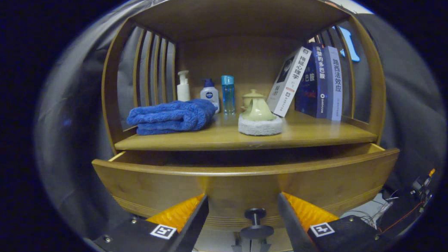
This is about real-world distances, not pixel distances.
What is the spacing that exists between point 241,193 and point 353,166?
0.467 feet

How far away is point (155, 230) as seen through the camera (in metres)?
0.057

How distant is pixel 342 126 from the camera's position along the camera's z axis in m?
0.230

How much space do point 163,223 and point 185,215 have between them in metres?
0.022

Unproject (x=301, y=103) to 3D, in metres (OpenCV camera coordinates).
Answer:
(0.256, -0.096, 0.423)

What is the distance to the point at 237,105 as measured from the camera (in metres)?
0.523

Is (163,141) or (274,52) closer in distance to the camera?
(163,141)

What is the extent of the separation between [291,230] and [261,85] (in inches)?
20.26

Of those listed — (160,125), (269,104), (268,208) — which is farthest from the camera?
(269,104)

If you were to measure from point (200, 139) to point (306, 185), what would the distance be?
0.161m

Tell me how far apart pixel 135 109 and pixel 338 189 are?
0.395 metres

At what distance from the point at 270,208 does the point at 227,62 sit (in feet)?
1.757

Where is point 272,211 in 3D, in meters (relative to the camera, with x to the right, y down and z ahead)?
(0.055, 0.116, 0.132)

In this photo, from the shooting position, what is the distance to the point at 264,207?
131mm

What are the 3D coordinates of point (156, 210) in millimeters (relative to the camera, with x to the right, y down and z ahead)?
(-109, 137, 158)

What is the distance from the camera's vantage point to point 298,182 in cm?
12.0

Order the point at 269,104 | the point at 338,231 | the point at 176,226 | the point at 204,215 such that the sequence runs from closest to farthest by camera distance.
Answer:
the point at 338,231
the point at 176,226
the point at 204,215
the point at 269,104

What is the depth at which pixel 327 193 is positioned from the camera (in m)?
0.119

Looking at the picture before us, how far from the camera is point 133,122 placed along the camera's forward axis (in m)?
0.256

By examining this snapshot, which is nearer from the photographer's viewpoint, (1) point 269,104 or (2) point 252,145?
(2) point 252,145

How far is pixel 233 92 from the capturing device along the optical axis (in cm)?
44.3

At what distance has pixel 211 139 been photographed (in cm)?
21.2

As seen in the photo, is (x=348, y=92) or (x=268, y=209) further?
(x=348, y=92)
